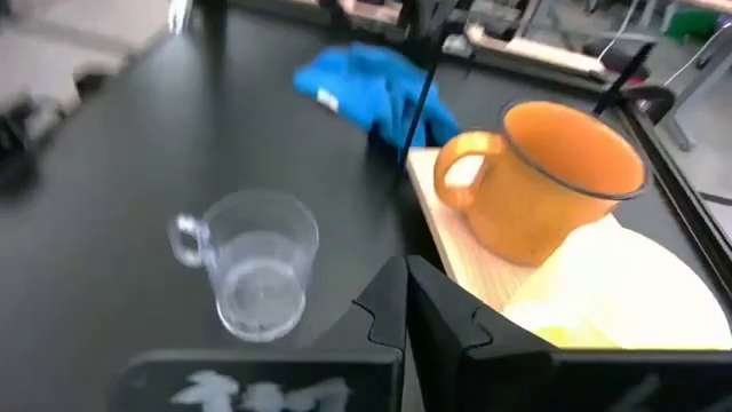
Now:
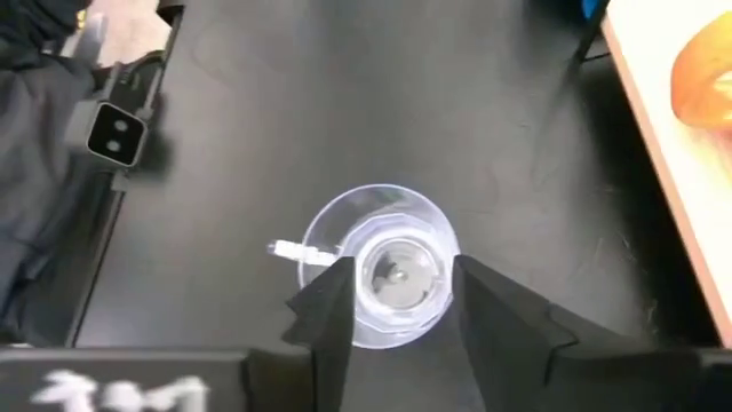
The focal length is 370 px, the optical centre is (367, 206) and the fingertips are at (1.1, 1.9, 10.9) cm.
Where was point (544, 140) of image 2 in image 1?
[374, 236]
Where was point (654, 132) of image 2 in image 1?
[430, 211]
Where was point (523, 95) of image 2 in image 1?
[361, 198]
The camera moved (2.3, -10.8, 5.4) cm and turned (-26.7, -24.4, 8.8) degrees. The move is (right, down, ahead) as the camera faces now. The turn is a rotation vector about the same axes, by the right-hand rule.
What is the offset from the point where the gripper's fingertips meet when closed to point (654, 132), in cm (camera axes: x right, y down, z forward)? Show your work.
Same point in image 1: (430, 211)
Lens distortion: small
Without the rotation = (430, 211) rotated by (26.7, 24.4, -8.8) degrees = (626, -25)
Shift in y = -25 - 132 = -157 px
Pixels from centre = -25 - 206 = -231 px
Depth = (focal length * move down - pixels from centre * move ahead) / shift = (370 * (-10.8) - (-231) * 5.4) / (-157) = (-3996 - (-1247.4)) / (-157) = -2748.6 / (-157) = 17.5 cm
Right of the camera ≈ 13.8 cm
Down from the camera ≈ -3.6 cm
From the fingertips = (right, down, depth) - fingertips = (13.8, -3.6, 17.5) - (1.1, 1.9, 10.9) = (12.7, -5.5, 6.6) cm
Between the fingers? no
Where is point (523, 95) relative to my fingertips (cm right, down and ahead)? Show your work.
Same point in image 1: (361, 198)
Lens distortion: small
Without the rotation = (361, 198) rotated by (26.7, 24.4, -8.8) degrees = (524, -16)
Shift in y = -16 - 95 = -111 px
Pixels from centre = -16 - 206 = -222 px
Depth = (focal length * move down - pixels from centre * move ahead) / shift = (370 * (-10.8) - (-222) * 5.4) / (-111) = (-3996 - (-1198.8)) / (-111) = -2797.2 / (-111) = 25.2 cm
Right of the camera = (x - centre x) * depth / focal length = (523 - 367) * 25.2 / 370 = 10.6 cm
Down from the camera = (y - centre y) * depth / focal length = (95 - 206) * 25.2 / 370 = -7.6 cm
From the fingertips = (right, down, depth) - fingertips = (10.6, -7.6, 25.2) - (1.1, 1.9, 10.9) = (9.5, -9.5, 14.3) cm
Between the fingers? no
